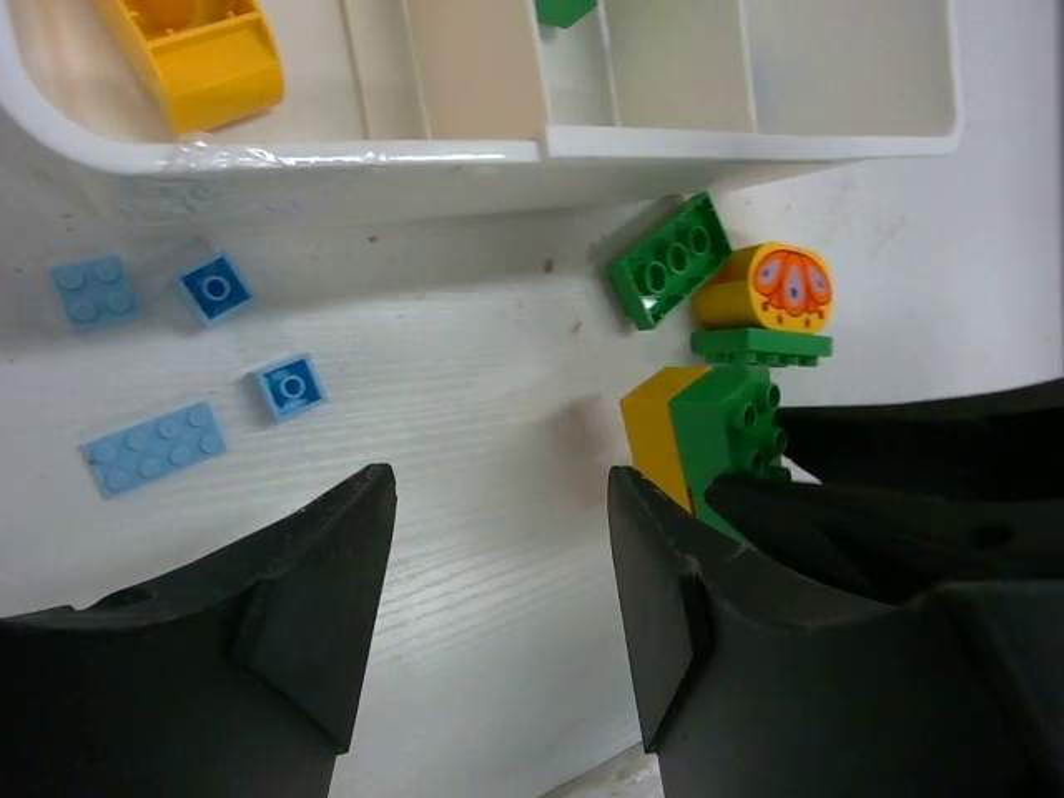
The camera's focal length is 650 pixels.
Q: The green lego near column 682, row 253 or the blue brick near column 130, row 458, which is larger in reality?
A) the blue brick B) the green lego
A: B
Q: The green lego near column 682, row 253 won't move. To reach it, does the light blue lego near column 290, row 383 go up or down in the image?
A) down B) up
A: B
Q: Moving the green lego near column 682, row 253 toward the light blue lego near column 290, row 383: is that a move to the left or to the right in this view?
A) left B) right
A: A
